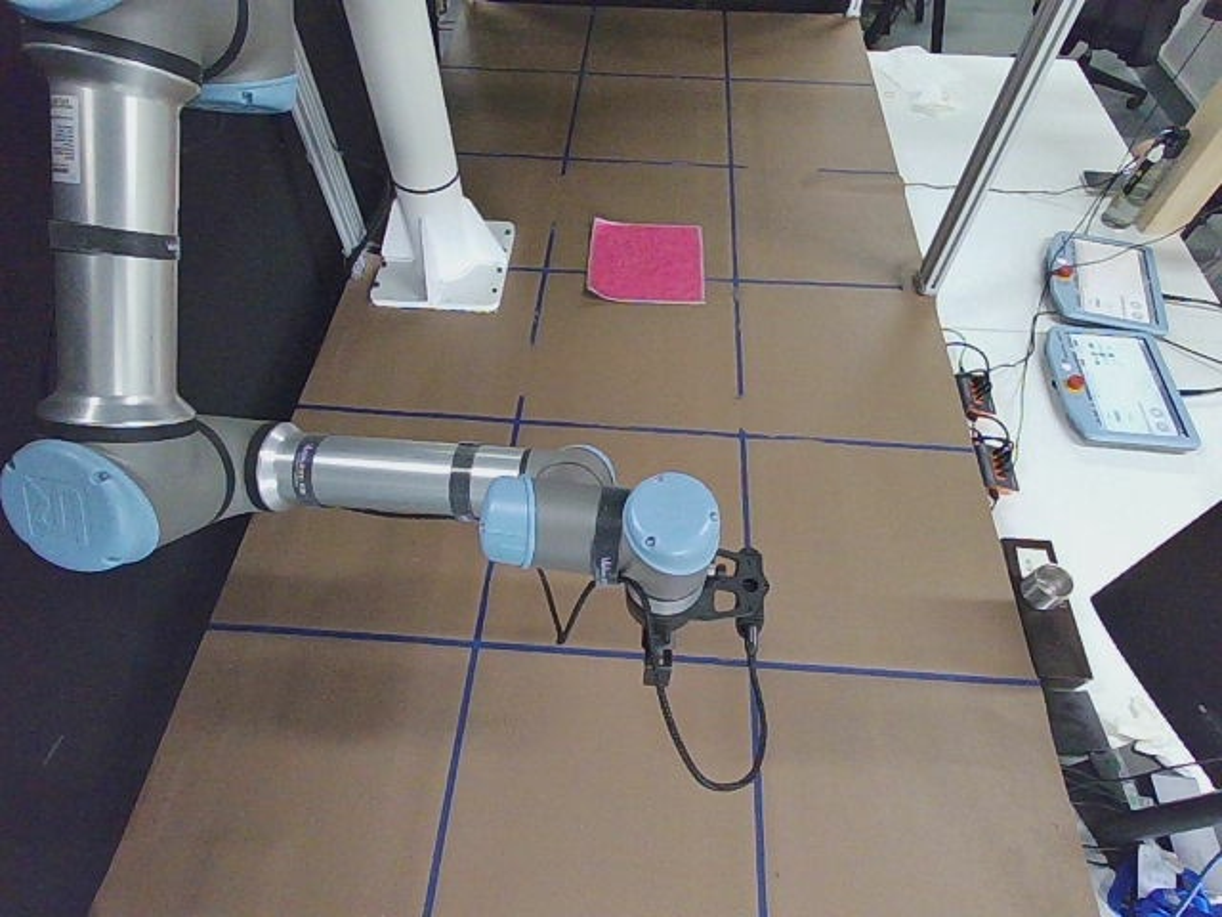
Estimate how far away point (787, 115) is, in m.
1.824
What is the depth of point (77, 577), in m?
0.885
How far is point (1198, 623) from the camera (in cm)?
83.9
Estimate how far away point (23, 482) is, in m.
0.564
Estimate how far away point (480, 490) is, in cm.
69.6
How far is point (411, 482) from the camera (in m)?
0.702
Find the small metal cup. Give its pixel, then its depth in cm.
(1043, 587), 108.0 cm
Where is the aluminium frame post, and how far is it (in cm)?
(1045, 33), 102.5 cm
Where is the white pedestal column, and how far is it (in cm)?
(400, 65), 108.4 cm
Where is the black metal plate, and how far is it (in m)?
(1054, 640), 1.063 m
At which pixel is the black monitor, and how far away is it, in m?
(1161, 619), 0.894 m
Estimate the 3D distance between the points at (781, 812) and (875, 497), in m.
0.517
